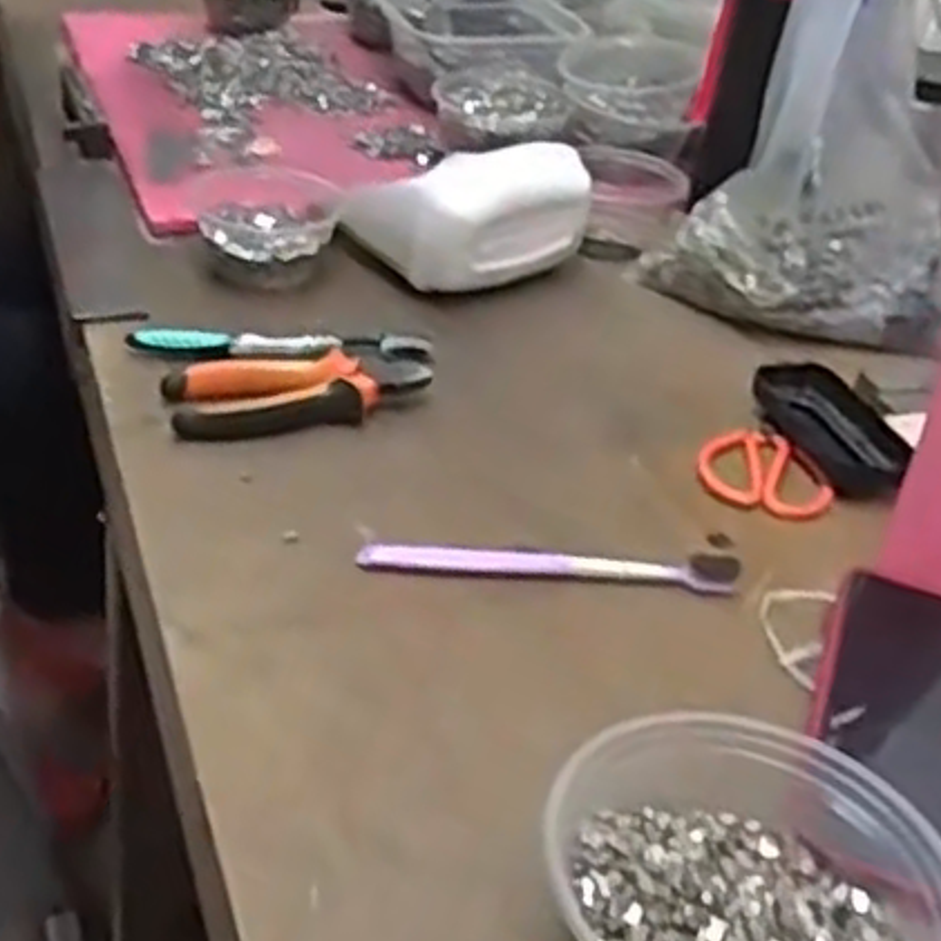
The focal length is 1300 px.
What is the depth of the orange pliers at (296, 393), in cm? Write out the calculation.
Edge pixels: (164, 405), (434, 372)
True size across the line of sight ≈ 15.8 cm
Apparent size = √((434 - 164)² + (405 - 372)²) = 272 px
Distance = focal length · true size / apparent size = 1300 · 15.8 / 272 = 75.5 cm
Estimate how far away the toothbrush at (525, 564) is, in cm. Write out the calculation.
Edge pixels: (355, 562), (740, 574)
True size across the line of sight ≈ 18.9 cm
Apparent size = √((740 - 355)² + (574 - 562)²) = 385 px
Distance = focal length · true size / apparent size = 1300 · 18.9 / 385 = 63.8 cm
